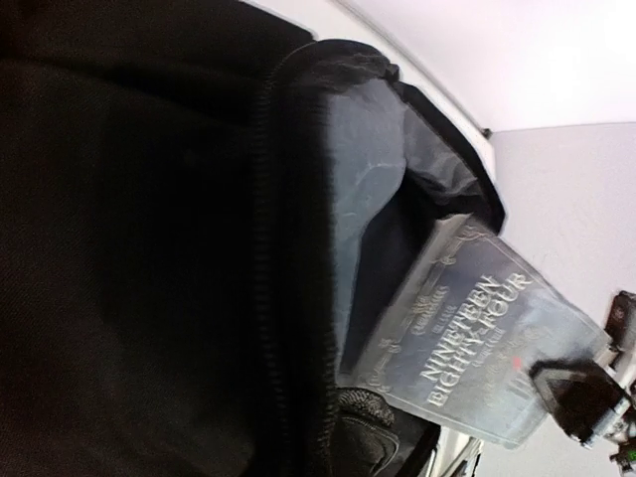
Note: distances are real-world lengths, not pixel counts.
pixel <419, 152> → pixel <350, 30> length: 15 cm.
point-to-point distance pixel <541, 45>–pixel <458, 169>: 29 cm.
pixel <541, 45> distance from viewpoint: 34 cm.
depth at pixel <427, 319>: 23 cm.
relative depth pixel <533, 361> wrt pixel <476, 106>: -35 cm.
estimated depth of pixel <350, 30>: 30 cm.
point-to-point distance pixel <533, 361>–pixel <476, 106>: 52 cm.
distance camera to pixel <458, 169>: 27 cm.
